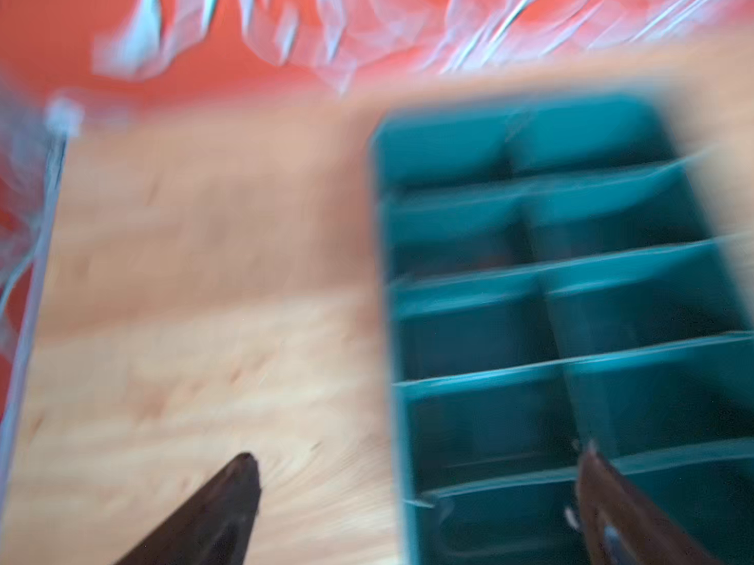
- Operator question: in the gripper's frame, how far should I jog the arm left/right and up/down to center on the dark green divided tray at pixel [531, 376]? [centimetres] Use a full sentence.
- The alignment correction needed for the dark green divided tray at pixel [531, 376] in the gripper's own frame is 9.3 cm to the right and 9.9 cm down.
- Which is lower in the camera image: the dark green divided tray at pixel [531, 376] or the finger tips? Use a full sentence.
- In the camera image, the finger tips appear lower than the dark green divided tray at pixel [531, 376].
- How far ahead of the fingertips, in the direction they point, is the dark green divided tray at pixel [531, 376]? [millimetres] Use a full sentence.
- The along-axis distance from the fingertips to the dark green divided tray at pixel [531, 376] works out to 143 mm.
